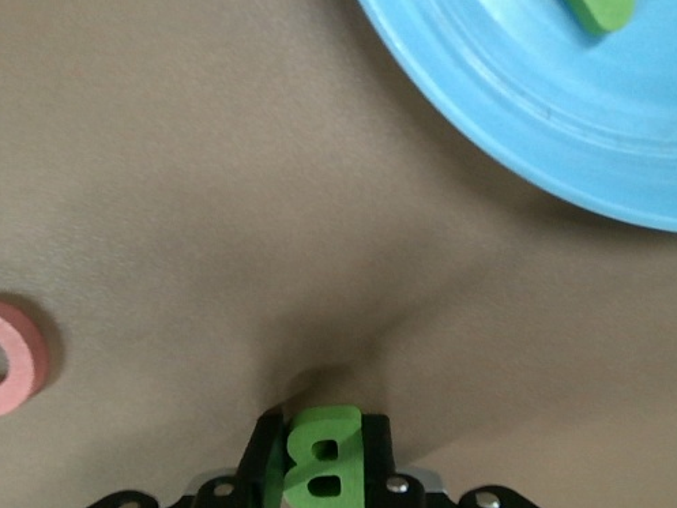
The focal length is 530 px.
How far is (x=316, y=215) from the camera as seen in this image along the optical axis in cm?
14.5

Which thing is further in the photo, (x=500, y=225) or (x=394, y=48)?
(x=500, y=225)

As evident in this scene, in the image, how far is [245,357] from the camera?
0.504ft

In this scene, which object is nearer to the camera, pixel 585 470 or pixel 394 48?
pixel 394 48

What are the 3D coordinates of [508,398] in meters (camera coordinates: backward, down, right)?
(-0.155, 0.043, 0.051)

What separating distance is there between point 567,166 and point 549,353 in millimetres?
59

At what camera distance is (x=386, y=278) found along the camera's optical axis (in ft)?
0.48

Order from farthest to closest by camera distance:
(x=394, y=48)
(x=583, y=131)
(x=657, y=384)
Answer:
(x=657, y=384)
(x=583, y=131)
(x=394, y=48)

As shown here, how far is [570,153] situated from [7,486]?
18.8cm

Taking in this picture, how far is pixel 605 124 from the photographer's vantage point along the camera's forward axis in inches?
5.20

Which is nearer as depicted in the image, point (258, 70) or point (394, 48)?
point (394, 48)

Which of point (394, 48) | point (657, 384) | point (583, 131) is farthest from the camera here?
point (657, 384)

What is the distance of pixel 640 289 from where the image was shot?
0.15 meters

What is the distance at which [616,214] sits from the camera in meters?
0.12

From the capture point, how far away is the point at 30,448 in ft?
0.53

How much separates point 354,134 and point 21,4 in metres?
0.09

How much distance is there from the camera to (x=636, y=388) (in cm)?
15.4

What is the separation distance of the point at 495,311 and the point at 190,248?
8.8 centimetres

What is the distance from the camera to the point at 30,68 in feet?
0.45

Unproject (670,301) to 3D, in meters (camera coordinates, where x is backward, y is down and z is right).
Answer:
(-0.148, 0.014, 0.096)

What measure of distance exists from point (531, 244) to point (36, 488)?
0.543 ft

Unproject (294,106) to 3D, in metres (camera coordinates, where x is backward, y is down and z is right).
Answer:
(-0.139, -0.039, -0.011)

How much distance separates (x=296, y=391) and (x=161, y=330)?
43 mm
